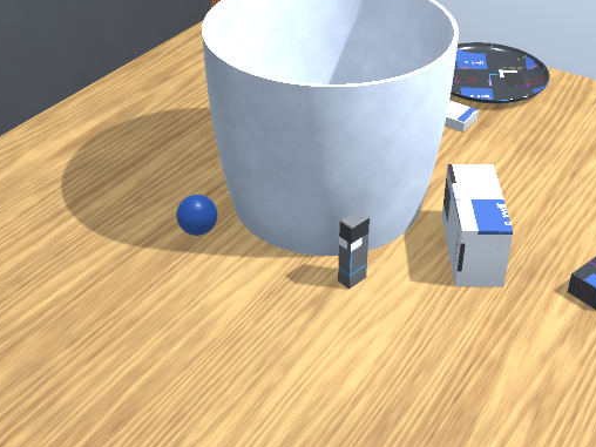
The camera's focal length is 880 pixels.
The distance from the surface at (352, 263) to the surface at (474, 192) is 5.6 in.
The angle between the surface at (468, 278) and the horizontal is 90 degrees.
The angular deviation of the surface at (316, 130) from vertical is 2 degrees.
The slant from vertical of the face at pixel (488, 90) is 90 degrees.
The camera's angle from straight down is 52 degrees.
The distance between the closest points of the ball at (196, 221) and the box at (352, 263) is 5.7 in.
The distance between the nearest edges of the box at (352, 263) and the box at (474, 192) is 3.4 in.
